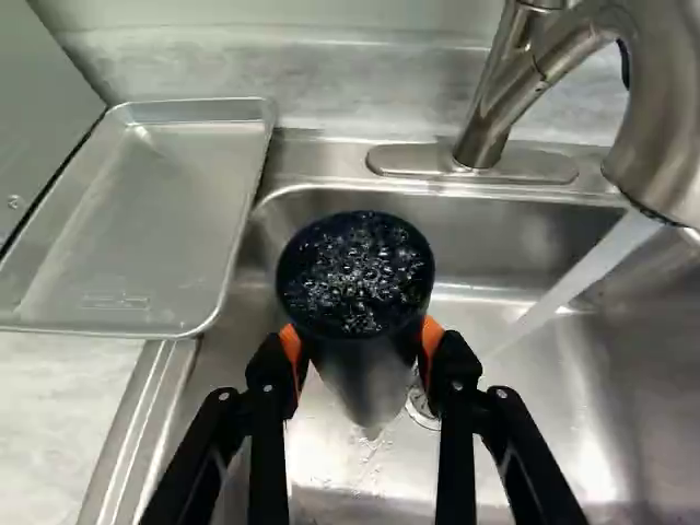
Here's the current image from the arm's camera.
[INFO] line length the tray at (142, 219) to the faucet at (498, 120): 392 mm.
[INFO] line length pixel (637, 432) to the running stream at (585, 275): 383 mm.
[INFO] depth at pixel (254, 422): 108 mm.
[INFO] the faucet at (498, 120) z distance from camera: 250 mm.
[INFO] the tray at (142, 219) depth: 294 mm.
